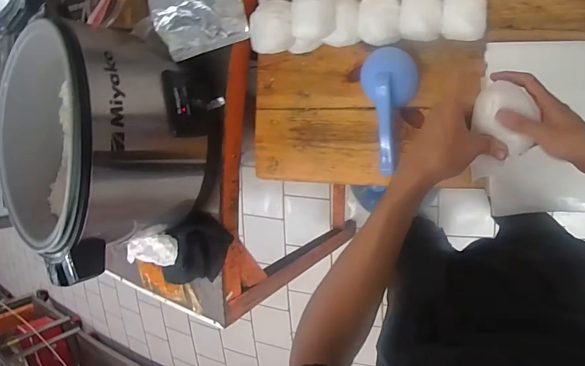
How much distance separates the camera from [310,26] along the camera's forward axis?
64.0 centimetres

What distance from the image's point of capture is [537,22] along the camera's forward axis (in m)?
0.54

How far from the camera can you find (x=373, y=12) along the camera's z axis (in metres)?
0.64

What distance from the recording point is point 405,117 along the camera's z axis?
2.104ft

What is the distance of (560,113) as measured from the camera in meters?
0.37

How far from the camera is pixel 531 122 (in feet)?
1.26

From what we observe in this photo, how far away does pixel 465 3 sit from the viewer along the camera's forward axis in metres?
0.56

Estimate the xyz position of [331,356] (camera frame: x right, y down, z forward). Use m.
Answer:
(0.030, 0.180, 0.397)

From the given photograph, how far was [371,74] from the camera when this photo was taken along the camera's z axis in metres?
0.65

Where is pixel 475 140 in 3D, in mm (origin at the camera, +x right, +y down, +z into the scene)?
(202, -46, 418)

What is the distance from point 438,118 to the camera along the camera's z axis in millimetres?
418
